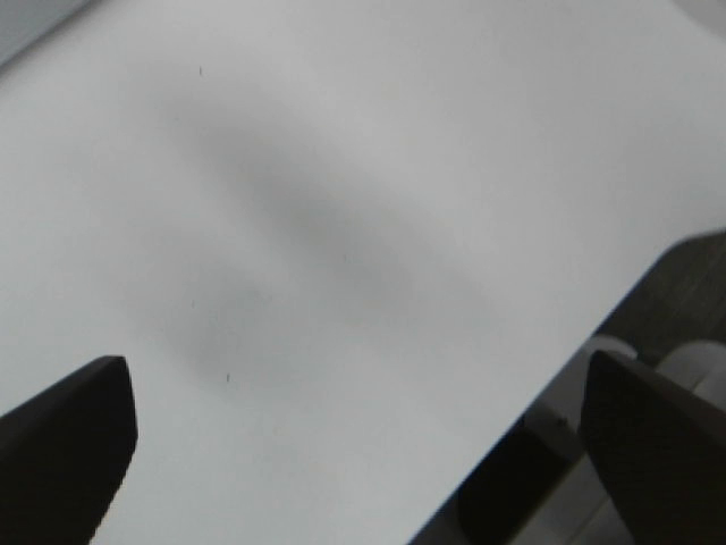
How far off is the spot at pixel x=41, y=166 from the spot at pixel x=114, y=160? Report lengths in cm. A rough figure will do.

4 cm

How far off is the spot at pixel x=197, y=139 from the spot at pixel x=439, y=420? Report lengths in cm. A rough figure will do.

20 cm

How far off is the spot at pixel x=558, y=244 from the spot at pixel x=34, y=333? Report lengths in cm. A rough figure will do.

29 cm

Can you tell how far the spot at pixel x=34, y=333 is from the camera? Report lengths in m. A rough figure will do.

0.28 m

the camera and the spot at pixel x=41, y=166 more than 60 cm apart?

no

